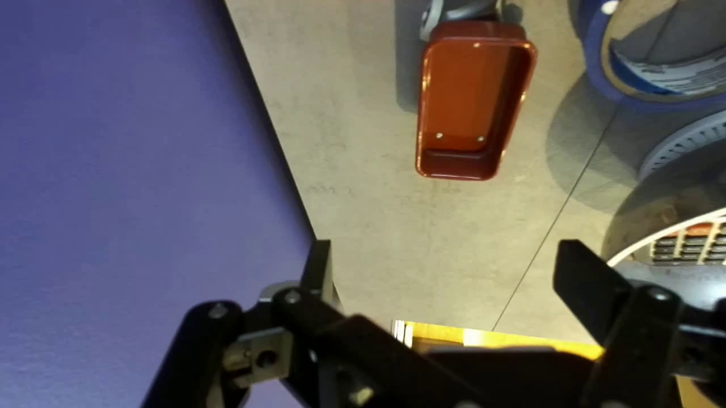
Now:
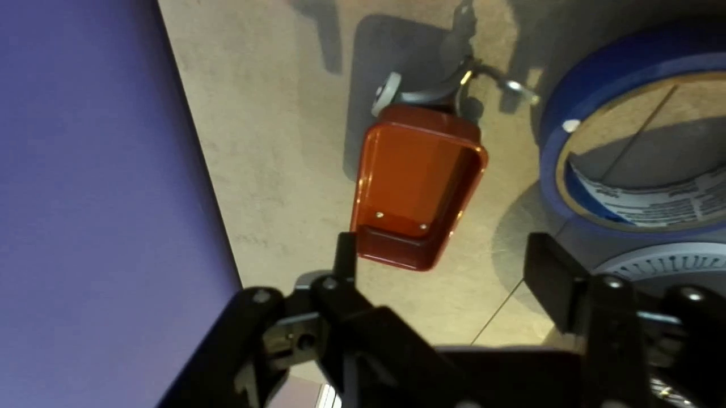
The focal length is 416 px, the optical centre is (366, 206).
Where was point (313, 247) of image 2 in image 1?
[378, 185]
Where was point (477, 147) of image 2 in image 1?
[526, 45]
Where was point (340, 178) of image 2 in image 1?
[395, 112]
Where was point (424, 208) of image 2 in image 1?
[480, 121]
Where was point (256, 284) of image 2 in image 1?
[328, 232]
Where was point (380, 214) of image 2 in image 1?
[439, 134]
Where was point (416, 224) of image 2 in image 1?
[474, 138]
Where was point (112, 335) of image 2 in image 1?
[222, 286]
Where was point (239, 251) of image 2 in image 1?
[310, 202]
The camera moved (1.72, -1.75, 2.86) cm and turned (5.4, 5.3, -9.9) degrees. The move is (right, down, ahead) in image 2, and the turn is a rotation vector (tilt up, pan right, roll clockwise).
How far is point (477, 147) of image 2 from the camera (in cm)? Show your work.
Match in image 1: (526, 45)
Lens distortion: small
With the camera's turn undone = (526, 45) rotated by (-5.4, -5.3, 9.9) degrees = (500, 117)
Parallax in y = 117 − 147 = -30 px
Pixels from centre = 117 − 206 = -89 px
Depth = (focal length × move down − pixels from centre × move ahead) ÷ parallax = (416 × (-1.75) − (-89) × 2.86) ÷ (-30) = (-728 − (-254.54)) ÷ (-30) = -473.46 ÷ (-30) = 15.8 cm
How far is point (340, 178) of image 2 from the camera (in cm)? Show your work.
Match in image 1: (395, 112)
Lens distortion: small
With the camera's turn undone = (395, 112) rotated by (-5.4, -5.3, 9.9) degrees = (369, 156)
Parallax in x = 369 − 340 = 29 px
Pixels from centre = 369 − 366 = 3 px
Depth = (focal length × move right − pixels from centre × move ahead) ÷ parallax = (416 × 1.72 − 3 × 2.86) ÷ 29 = (715.52 − 8.58) ÷ 29 = 706.94 ÷ 29 = 24.4 cm
